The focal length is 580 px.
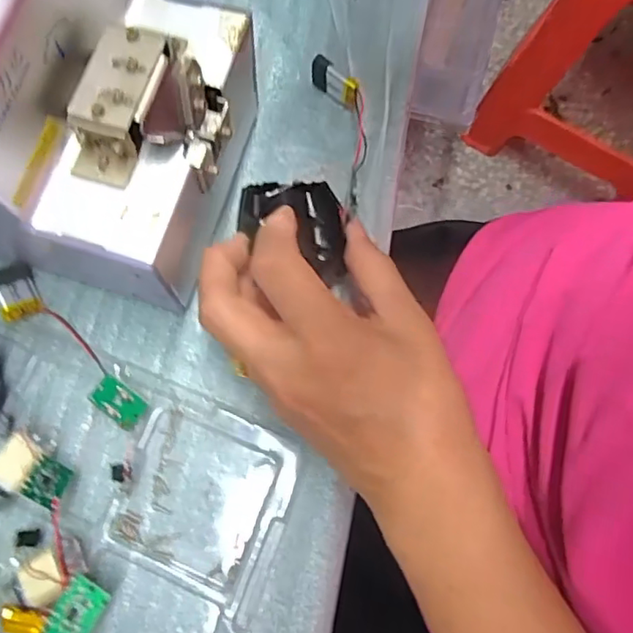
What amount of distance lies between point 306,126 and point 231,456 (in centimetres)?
18.7

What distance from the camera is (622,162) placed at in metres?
0.989

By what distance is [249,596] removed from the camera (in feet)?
0.887

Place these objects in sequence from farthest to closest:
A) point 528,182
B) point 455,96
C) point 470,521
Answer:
point 528,182
point 455,96
point 470,521

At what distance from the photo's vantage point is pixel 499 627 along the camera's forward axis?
23.5 centimetres

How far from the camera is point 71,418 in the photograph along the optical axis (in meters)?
0.282

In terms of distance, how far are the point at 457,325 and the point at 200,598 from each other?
23.0cm

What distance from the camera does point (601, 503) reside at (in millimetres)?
240

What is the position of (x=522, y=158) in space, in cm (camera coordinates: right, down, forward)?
(38.1, -29.9, 111.6)

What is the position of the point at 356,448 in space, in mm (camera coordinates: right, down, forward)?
(15, 52, 239)

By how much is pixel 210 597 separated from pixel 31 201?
0.191 metres

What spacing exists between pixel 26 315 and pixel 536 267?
0.968 ft

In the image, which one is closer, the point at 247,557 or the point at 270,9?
the point at 247,557

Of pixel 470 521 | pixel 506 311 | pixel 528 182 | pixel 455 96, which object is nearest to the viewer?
pixel 470 521

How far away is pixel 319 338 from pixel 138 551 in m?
0.138

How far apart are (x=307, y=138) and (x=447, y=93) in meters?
0.500

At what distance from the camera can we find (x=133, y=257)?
222 millimetres

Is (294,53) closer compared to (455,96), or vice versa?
(294,53)

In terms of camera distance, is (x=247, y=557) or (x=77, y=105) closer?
(x=77, y=105)

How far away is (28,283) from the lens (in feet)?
0.955

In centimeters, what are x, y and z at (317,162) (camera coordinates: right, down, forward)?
(0.0, -8.6, 32.0)

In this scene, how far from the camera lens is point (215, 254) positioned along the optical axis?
25.4cm

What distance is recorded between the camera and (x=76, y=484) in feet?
0.903
